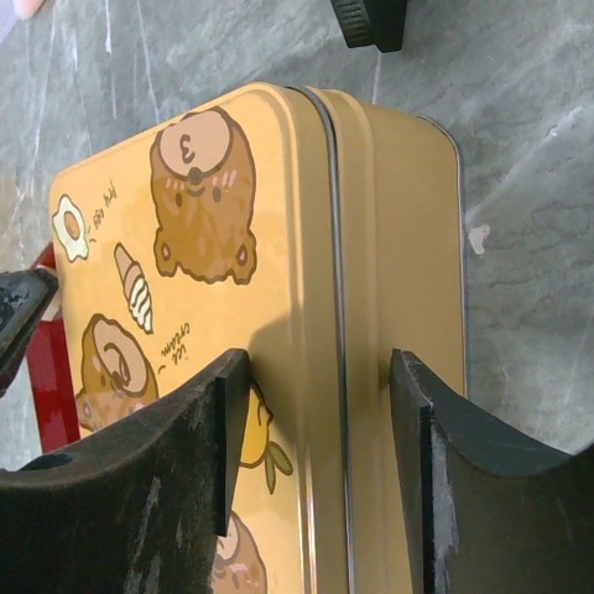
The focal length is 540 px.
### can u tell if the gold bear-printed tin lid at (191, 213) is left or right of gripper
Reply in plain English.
To line up with the gold bear-printed tin lid at (191, 213), the gripper must shift left.

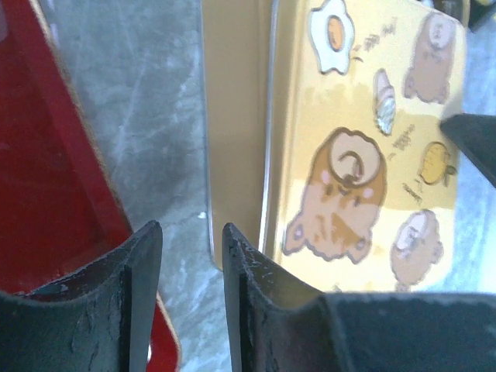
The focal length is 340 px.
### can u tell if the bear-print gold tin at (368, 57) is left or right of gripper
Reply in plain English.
To line up with the bear-print gold tin at (368, 57), the gripper must shift right.

